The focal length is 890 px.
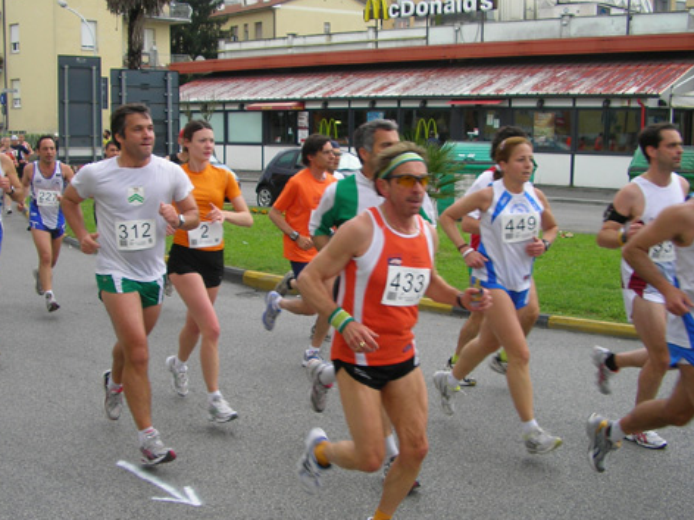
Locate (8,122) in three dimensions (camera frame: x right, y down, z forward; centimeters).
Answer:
(-2093, -850, 5401)

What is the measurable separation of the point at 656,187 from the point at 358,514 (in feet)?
9.10

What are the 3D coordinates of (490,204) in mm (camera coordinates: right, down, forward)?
(916, -353, 5710)

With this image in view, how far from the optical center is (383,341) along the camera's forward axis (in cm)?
398

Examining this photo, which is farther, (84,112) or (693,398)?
(84,112)

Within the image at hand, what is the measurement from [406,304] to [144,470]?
2.03 meters

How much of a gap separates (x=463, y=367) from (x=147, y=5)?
2306 centimetres

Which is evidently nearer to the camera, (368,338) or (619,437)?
(368,338)

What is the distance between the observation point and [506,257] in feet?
18.5

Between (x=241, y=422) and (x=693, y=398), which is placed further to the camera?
(x=241, y=422)

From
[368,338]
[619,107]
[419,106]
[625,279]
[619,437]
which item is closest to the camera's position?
[368,338]

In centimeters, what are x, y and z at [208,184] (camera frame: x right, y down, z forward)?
(-102, -56, 648)

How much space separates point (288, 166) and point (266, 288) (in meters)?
10.1

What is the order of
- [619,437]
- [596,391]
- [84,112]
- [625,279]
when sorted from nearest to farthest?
[619,437]
[625,279]
[596,391]
[84,112]

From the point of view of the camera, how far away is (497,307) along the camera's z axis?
5.39 meters

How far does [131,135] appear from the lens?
522 centimetres

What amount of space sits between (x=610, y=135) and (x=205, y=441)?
26424 millimetres

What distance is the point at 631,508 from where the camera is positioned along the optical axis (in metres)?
4.58

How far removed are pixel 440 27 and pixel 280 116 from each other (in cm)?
820

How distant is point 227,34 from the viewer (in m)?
70.4

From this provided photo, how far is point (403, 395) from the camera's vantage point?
3979 millimetres

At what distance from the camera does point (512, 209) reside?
5.67 meters

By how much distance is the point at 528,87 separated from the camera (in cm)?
3079
